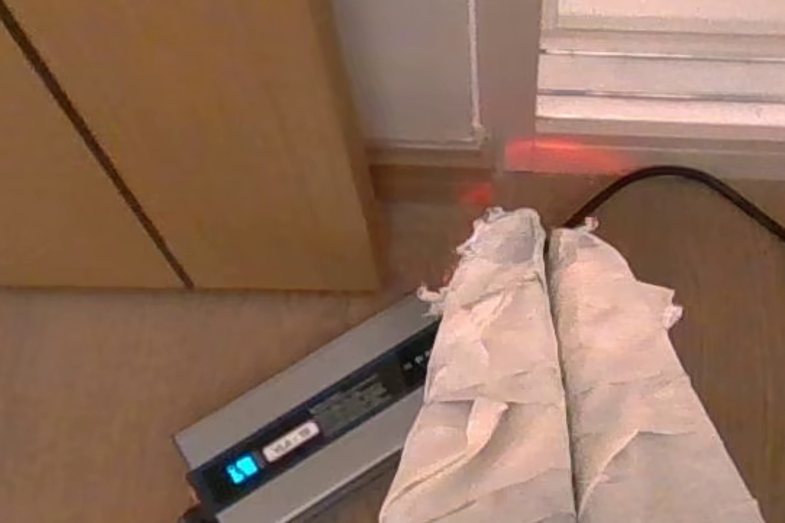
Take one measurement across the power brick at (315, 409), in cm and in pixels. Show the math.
Actual span ≈ 10.0 cm
Opposite edges: (290, 367), (358, 479)
Span in the image = √((358 - 290)² + (479 - 367)²) = 131 px
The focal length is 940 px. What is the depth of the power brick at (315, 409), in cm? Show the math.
Distance from the camera = focal length × actual span / span in the image = 940 × 10.0 / 131 = 71.8 cm
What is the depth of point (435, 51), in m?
0.695
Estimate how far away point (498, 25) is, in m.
0.675
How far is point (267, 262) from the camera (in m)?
0.740
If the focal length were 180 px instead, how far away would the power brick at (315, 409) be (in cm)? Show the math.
Distance from the camera = focal length × actual span / span in the image = 180 × 10.0 / 131 = 13.7 cm
